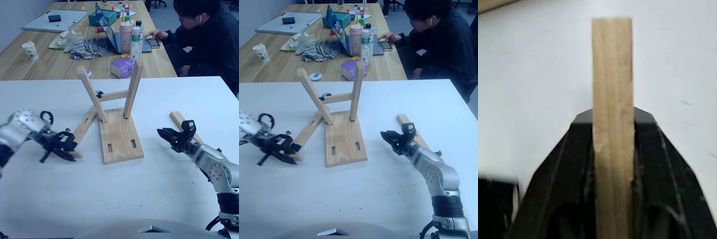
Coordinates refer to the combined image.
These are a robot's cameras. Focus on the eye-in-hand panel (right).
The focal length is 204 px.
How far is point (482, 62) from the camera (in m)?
0.126
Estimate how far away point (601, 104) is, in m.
0.063
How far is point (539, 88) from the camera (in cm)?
12.8
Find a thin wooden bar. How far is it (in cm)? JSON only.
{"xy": [612, 64], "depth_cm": 6.3}
